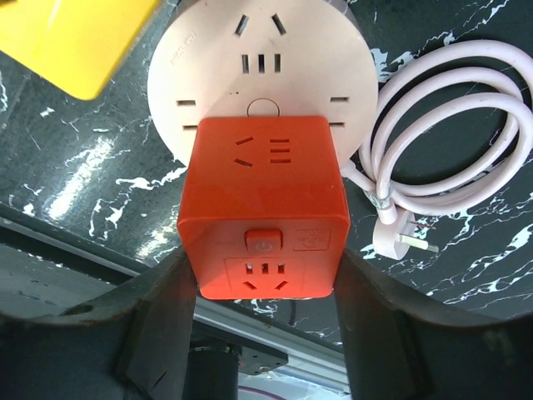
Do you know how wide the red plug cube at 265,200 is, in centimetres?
around 5.3 centimetres
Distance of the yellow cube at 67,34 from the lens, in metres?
around 0.067 metres
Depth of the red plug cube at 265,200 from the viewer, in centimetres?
around 10.5 centimetres
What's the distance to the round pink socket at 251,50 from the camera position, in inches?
around 4.7 inches
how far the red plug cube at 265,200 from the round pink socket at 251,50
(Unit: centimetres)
around 5.7 centimetres
